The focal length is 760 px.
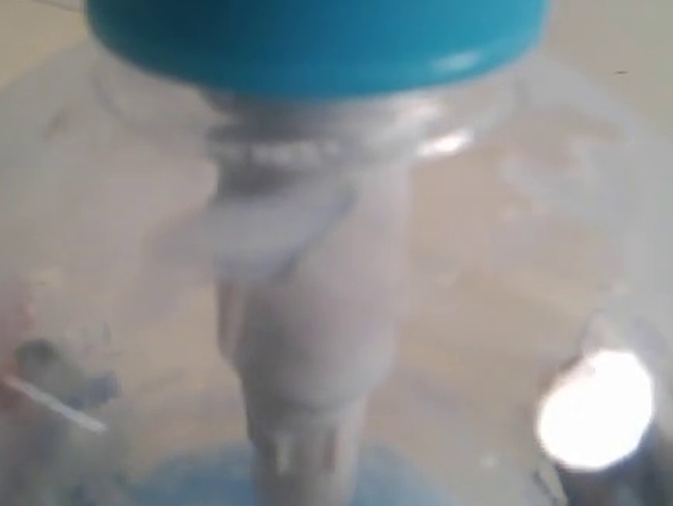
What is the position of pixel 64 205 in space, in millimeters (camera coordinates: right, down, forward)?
(-125, -21, 344)

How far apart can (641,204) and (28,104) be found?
13.39 inches

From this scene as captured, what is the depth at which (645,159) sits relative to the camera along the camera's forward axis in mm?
459

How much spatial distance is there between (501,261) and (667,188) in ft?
0.457

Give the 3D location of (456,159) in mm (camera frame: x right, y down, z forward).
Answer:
(65, -51, 418)

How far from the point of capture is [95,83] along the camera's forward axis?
422mm

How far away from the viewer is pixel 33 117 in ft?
1.290

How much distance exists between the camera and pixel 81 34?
486mm

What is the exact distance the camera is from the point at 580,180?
434mm

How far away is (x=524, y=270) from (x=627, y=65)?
0.531ft

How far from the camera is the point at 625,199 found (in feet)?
1.425

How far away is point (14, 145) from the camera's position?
0.373 meters

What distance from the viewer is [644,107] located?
465mm

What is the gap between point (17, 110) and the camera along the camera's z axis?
39.8 cm

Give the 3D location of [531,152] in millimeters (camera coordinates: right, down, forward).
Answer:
(110, -57, 439)
